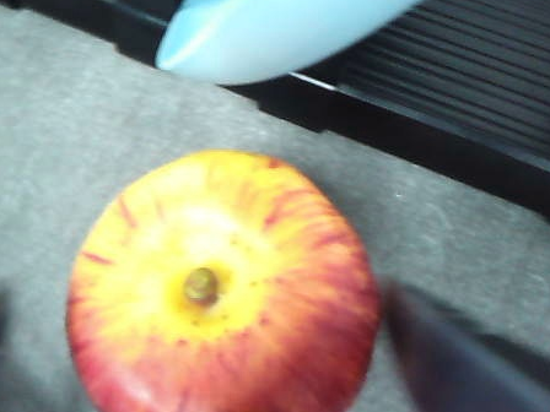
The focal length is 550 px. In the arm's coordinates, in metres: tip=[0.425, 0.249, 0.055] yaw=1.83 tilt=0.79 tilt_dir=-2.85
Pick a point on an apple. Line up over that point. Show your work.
Apple: at (221, 303)
Where the gripper would land: (199, 290)
Error right in the picture: about 0.005 m
Error up in the picture: about -0.009 m
Picture right, in the arm's axes = (cos(yaw), sin(yaw)) = (cos(1.83), sin(1.83)) = (-0.256, 0.967)
Picture up, in the arm's axes = (-sin(yaw), cos(yaw)) = (-0.967, -0.256)
Move = error right * picture right + error up * picture up = 0.005 * (-0.256, 0.967) + (-0.009) * (-0.967, -0.256) = (0.007, 0.007) m
New position = tip + move = (0.425, 0.249) + (0.007, 0.007) = (0.432, 0.256) m
Length of the move = sqrt(0.007^2 + 0.007^2) = 0.010 m
Lined up before moving (within 0.02 m)? 0.010 < 0.02, so yes
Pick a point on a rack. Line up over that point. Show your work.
Rack: at (460, 87)
Where the gripper would land: (199, 290)
Error right in the picture: about 0.084 m
Error up in the picture: about 0.073 m
Picture right, in the arm's axes = (cos(yaw), sin(yaw)) = (cos(1.83), sin(1.83)) = (-0.256, 0.967)
Picture up, in the arm's axes = (-sin(yaw), cos(yaw)) = (-0.967, -0.256)
Move = error right * picture right + error up * picture up = 0.084 * (-0.256, 0.967) + 0.073 * (-0.967, -0.256) = (-0.092, 0.063) m
New position = tip + move = (0.425, 0.249) + (-0.092, 0.063) = (0.333, 0.312) m
Length of the move = sqrt((-0.092)^2 + 0.063^2) = 0.112 m
Lined up before moving (within 0.02 m)? 0.112 >= 0.02, so no
